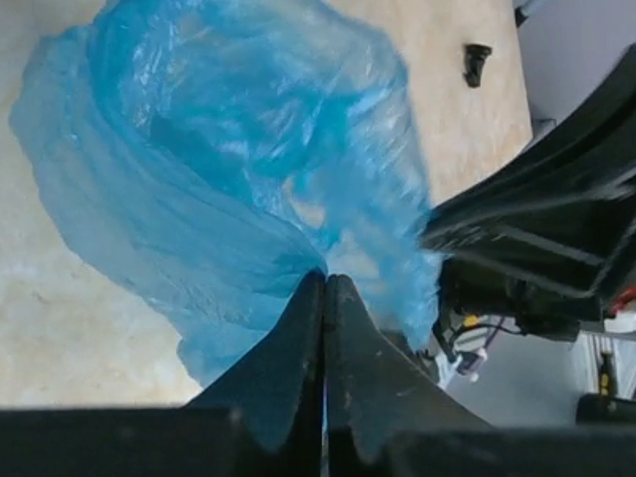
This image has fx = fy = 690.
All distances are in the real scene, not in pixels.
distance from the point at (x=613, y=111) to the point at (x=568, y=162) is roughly 2.6 cm
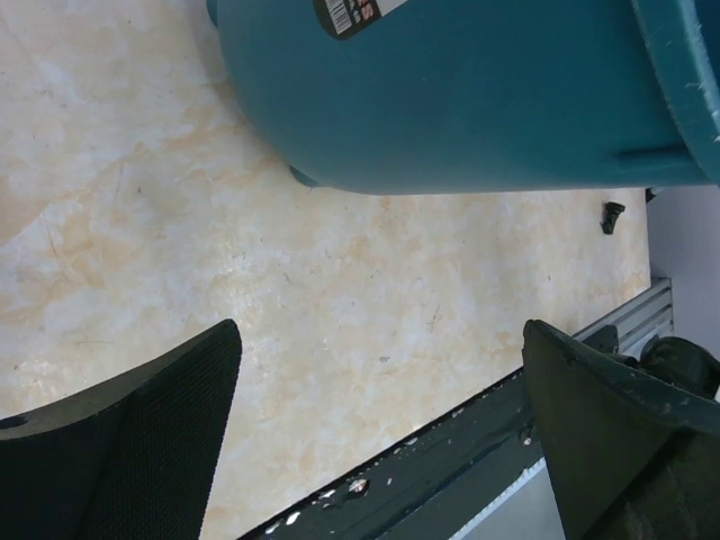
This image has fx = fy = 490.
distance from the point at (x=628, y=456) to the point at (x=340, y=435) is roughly 33.1 cm
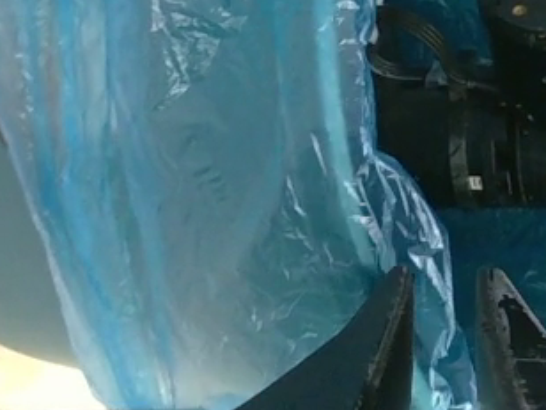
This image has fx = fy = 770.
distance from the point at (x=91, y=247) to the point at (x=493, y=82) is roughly 15.0 cm
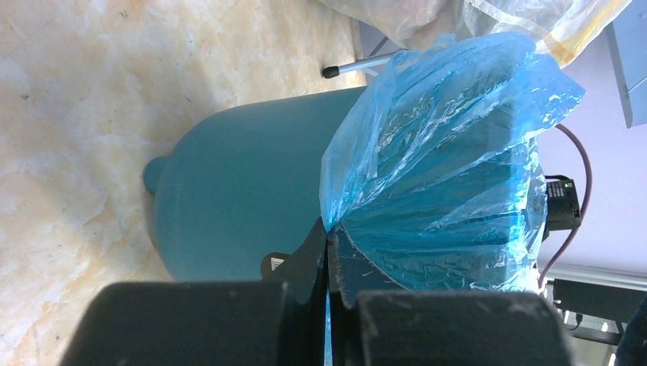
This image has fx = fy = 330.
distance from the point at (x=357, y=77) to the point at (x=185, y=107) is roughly 47.6 cm
